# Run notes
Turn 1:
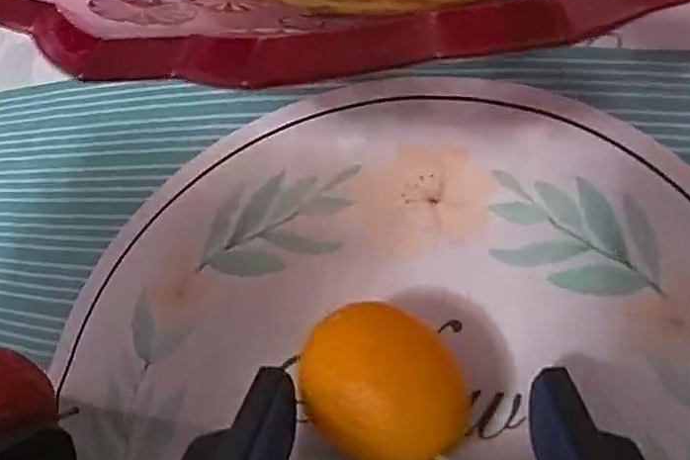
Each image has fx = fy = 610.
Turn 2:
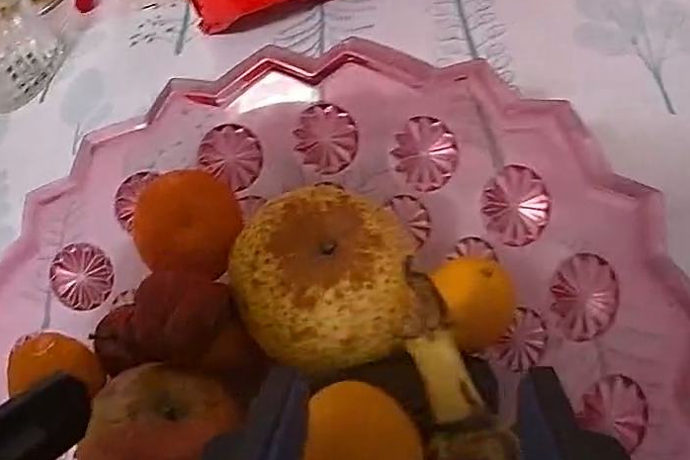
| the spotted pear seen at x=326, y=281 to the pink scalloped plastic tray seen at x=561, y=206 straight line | 8 cm |
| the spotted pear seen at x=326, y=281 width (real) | 7 cm |
